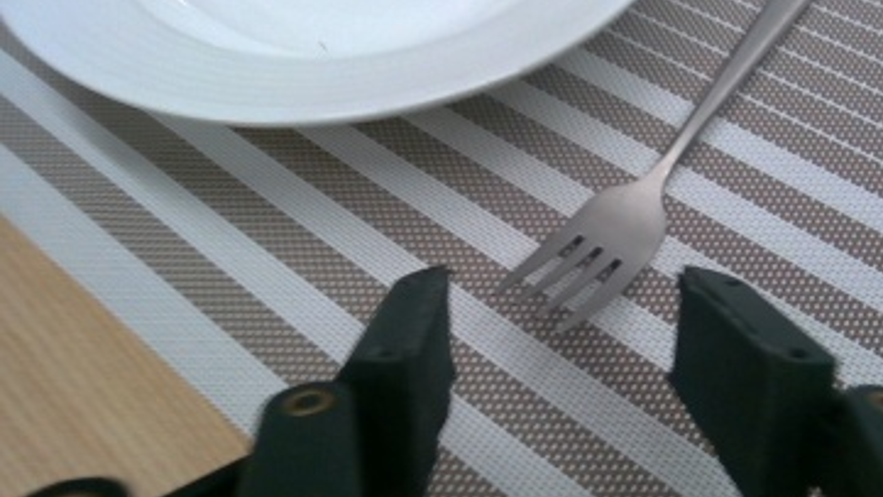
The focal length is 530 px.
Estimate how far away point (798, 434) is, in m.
0.070
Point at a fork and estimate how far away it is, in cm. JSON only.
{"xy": [610, 236], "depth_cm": 14.5}
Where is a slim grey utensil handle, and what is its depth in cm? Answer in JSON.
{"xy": [776, 25], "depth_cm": 17.5}
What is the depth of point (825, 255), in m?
0.143
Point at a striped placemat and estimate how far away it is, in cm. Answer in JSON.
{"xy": [238, 236], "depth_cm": 14.8}
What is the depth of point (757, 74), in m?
0.170
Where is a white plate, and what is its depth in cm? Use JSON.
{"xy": [253, 55], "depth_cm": 13.9}
